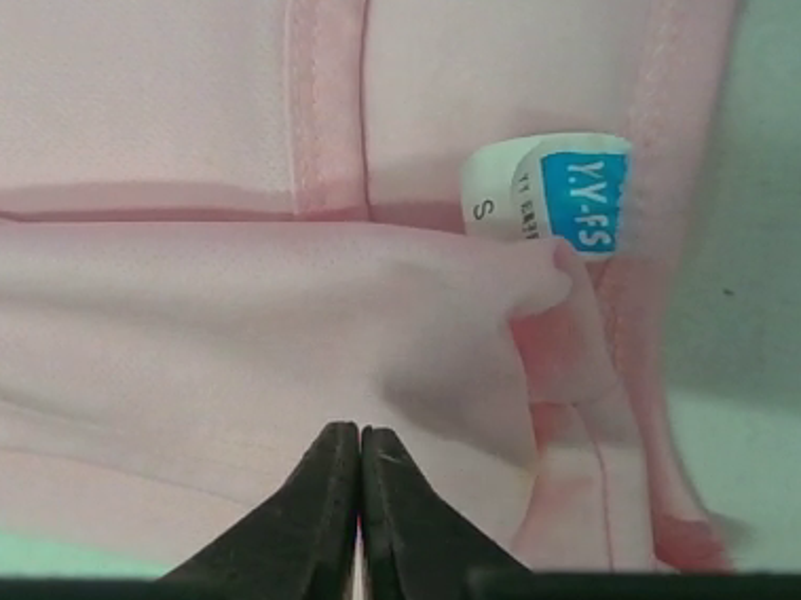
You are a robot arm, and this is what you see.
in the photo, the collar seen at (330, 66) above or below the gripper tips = Above
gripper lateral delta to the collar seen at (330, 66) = Left 0.004 meters
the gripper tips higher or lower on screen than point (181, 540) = Higher
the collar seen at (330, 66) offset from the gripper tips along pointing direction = 0.044 meters
